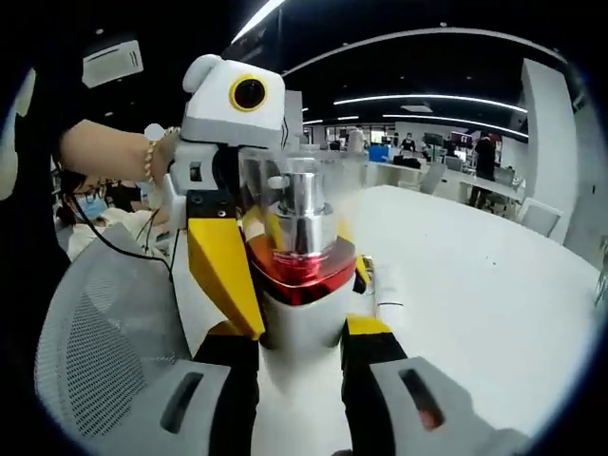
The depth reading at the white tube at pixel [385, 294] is 0.28 m.
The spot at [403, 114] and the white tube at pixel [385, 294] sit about 6.41 m from each other.
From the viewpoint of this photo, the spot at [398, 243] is 0.48 m away.
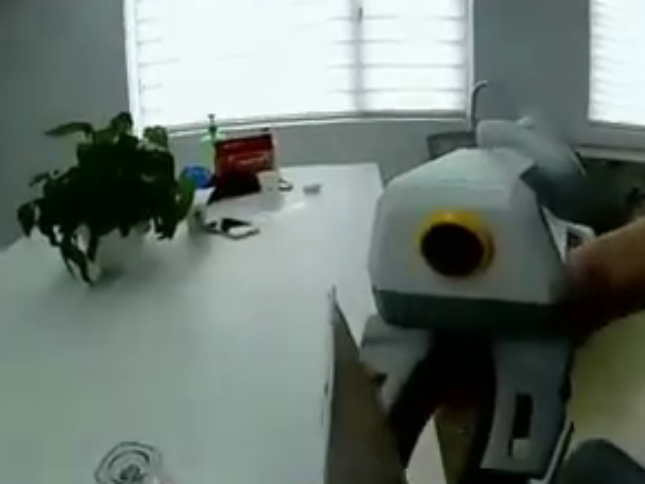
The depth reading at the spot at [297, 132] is 2.41 m.
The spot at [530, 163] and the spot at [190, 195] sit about 1.02 m from each other.
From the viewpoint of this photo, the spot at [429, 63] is 2.31 m away.
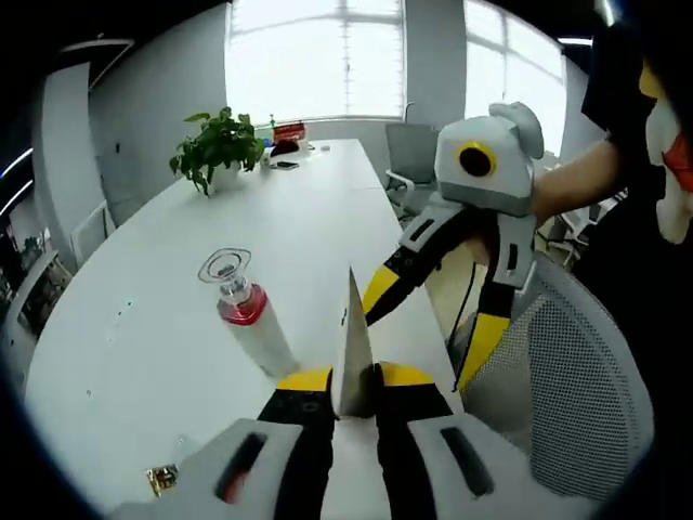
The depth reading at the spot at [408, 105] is 1.81 m.
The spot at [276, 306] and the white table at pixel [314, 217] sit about 0.29 m from each other.
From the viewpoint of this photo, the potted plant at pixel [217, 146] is 0.62 m away.
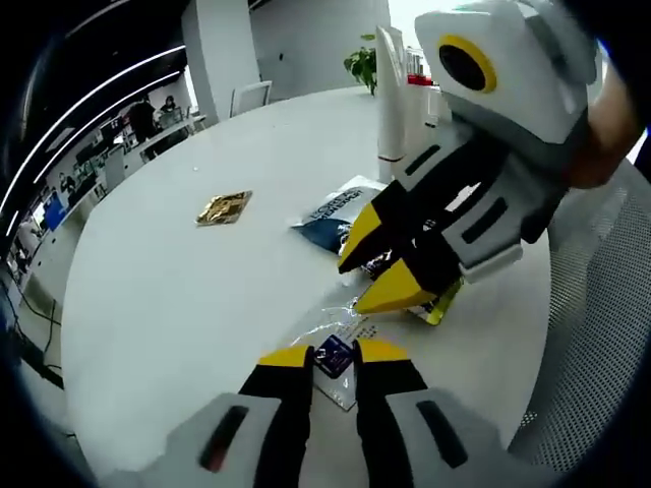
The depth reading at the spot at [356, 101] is 0.74 m.
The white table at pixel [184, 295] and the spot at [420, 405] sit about 0.20 m from each other.
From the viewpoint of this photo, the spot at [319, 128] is 0.45 m away.
